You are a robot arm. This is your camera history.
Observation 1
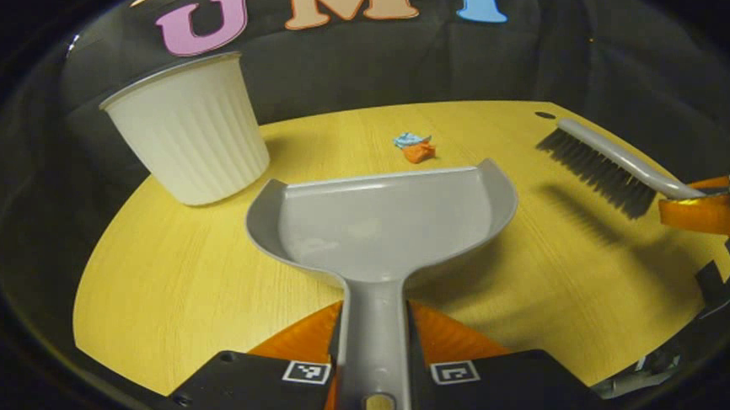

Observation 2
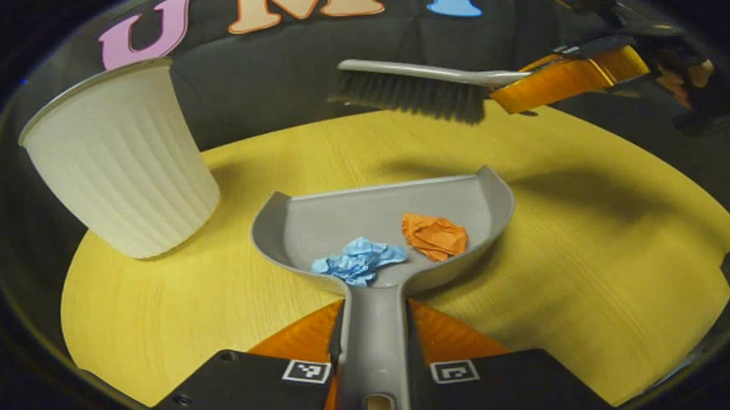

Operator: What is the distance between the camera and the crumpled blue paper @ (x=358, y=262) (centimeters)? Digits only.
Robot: 19.6
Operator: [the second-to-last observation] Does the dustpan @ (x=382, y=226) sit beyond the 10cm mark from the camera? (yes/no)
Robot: yes
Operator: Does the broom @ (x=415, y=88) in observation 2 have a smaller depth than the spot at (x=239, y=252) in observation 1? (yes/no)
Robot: yes
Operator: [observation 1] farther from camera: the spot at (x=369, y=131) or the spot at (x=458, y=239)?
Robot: spot at (x=369, y=131)
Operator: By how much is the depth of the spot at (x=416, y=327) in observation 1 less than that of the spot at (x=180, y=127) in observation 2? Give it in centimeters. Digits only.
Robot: 13.6
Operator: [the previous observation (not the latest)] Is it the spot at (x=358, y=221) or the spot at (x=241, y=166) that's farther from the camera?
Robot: spot at (x=241, y=166)
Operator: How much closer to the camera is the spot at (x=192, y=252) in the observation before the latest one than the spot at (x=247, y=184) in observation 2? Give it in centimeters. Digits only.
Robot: 8.5
